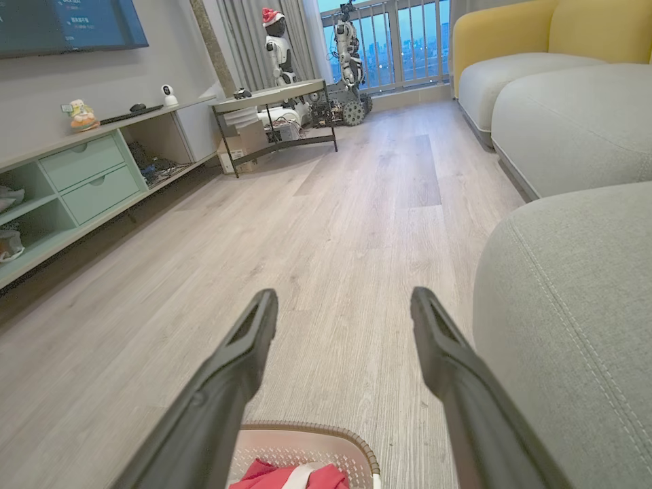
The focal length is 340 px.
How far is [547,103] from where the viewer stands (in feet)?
3.261

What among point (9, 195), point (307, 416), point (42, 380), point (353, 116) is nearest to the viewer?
point (307, 416)

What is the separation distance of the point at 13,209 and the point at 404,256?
1.505 m

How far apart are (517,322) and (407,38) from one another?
3.909m

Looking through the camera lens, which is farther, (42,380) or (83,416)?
(42,380)

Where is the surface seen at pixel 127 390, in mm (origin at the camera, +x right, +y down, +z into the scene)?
(-485, 357, 847)

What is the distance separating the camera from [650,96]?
30.18 inches

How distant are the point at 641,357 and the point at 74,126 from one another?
2.326m

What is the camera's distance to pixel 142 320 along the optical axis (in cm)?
110.2

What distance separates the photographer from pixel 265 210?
1718 mm

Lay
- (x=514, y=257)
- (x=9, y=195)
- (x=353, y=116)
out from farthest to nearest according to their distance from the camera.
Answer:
(x=353, y=116) > (x=9, y=195) > (x=514, y=257)

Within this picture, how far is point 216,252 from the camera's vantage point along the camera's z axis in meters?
1.420

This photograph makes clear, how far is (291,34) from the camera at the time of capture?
3439 mm

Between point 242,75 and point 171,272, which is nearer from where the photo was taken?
point 171,272

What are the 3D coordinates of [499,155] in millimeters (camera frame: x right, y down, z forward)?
(791, -402, 1510)

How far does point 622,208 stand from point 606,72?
1.073m

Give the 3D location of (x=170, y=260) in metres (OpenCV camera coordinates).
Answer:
(-0.651, 0.069, 1.462)

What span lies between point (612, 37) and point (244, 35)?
10.180 feet

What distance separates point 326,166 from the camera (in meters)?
2.162

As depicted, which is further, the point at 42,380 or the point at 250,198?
the point at 250,198

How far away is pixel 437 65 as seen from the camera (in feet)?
11.615

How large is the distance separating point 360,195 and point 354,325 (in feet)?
2.918

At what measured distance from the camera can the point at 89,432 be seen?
0.761m
